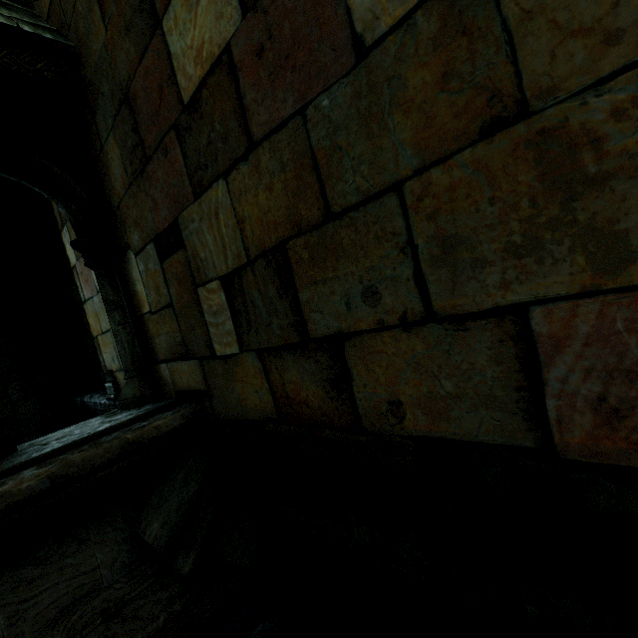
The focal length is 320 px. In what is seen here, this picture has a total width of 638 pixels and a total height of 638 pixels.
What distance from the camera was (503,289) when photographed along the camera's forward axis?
0.76 m

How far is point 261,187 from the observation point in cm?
122

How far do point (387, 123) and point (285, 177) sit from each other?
1.35 feet

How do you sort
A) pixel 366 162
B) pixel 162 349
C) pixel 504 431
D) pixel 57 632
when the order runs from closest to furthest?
1. pixel 504 431
2. pixel 366 162
3. pixel 57 632
4. pixel 162 349

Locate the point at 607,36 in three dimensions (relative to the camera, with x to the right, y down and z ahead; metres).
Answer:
(0.51, -0.50, 0.57)

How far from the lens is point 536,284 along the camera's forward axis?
0.71 metres

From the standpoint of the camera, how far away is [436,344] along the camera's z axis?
35.4 inches

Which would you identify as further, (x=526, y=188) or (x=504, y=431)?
(x=504, y=431)

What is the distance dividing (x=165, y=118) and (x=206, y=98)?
1.22ft

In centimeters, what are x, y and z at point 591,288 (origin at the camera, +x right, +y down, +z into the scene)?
(56, -6, 65)

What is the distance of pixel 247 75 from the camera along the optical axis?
3.76ft

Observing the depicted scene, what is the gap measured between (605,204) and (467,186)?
27cm

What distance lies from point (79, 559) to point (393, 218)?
2.17m

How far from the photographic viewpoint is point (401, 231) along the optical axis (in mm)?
896

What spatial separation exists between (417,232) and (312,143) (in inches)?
18.4

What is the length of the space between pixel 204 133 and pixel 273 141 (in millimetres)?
451

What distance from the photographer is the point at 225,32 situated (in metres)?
1.17

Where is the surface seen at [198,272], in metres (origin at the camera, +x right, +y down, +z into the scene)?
(-0.63, -0.24, 1.67)

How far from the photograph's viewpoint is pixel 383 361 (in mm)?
1028

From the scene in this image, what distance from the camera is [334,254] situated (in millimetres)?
1065

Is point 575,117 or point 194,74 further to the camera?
point 194,74

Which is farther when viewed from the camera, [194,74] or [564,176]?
[194,74]

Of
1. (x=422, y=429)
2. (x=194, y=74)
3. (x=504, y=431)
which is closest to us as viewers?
(x=504, y=431)
